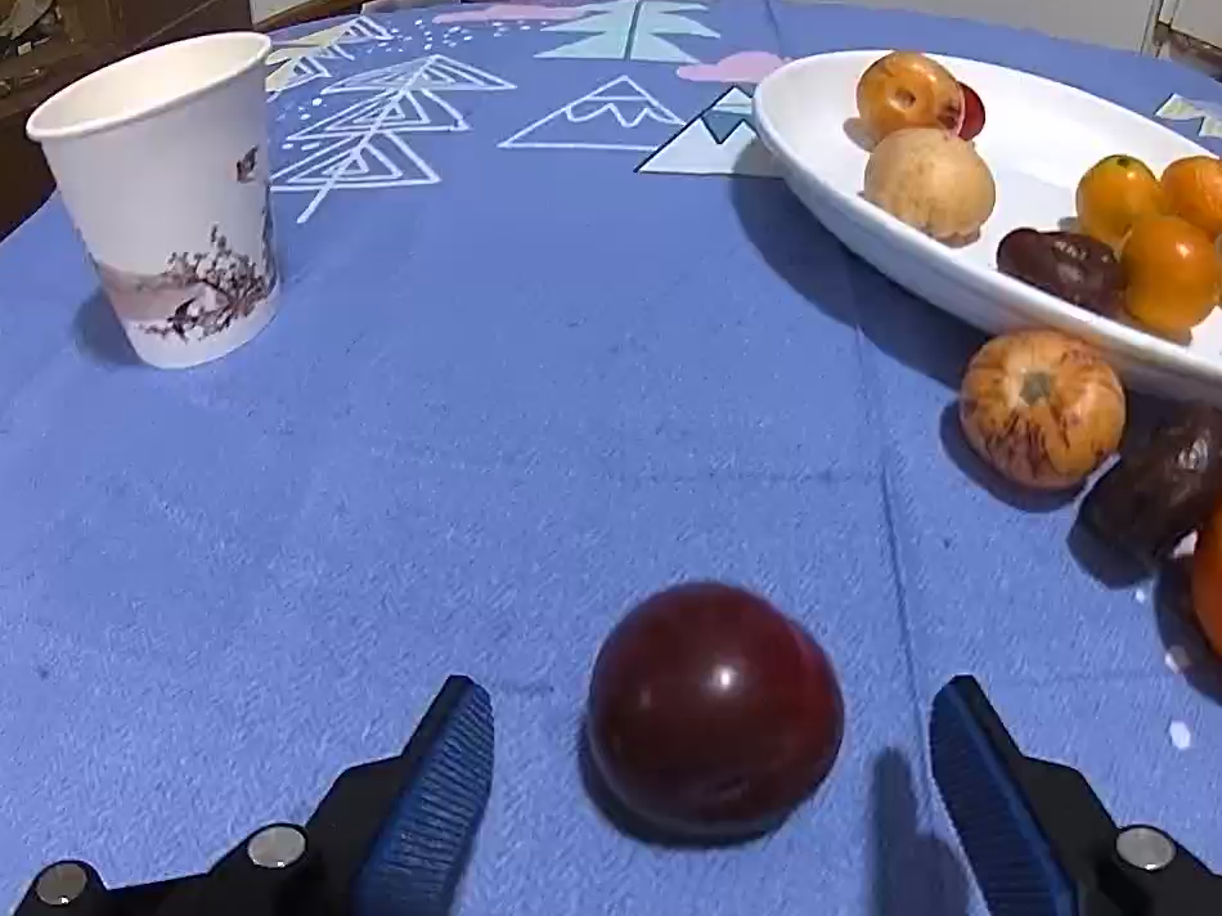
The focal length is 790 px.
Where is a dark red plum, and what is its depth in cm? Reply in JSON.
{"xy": [715, 708], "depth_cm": 10.6}
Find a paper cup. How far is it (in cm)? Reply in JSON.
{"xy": [162, 200], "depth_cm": 15.6}
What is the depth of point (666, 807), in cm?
11.1
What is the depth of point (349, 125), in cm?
31.3
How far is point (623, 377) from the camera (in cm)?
20.2
